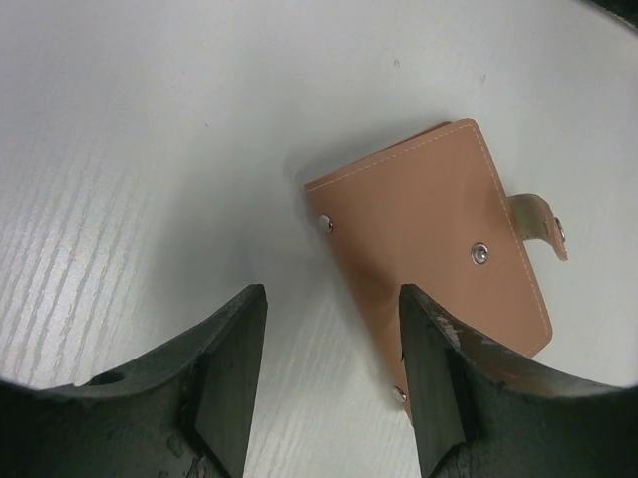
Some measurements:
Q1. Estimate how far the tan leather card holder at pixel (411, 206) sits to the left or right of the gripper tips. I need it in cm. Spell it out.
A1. right by three centimetres

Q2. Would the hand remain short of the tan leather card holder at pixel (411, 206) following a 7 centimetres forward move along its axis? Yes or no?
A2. no

